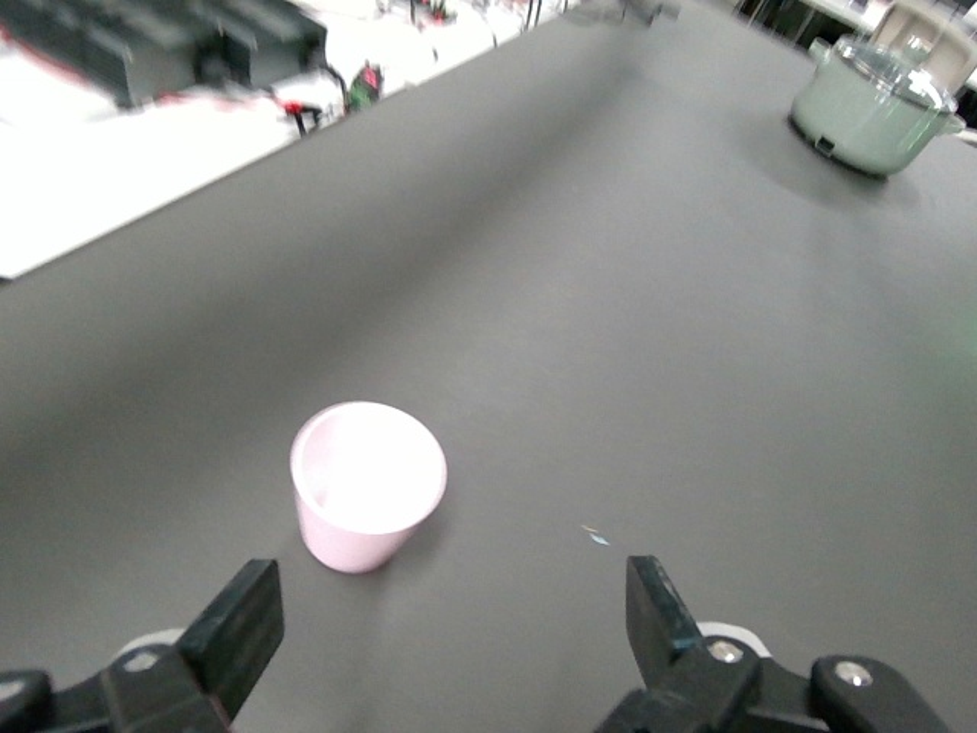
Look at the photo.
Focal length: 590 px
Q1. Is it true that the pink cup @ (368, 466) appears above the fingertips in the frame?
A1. yes

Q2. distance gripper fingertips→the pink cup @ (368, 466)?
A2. approximately 190 mm

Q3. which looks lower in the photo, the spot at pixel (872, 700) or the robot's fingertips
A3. the spot at pixel (872, 700)

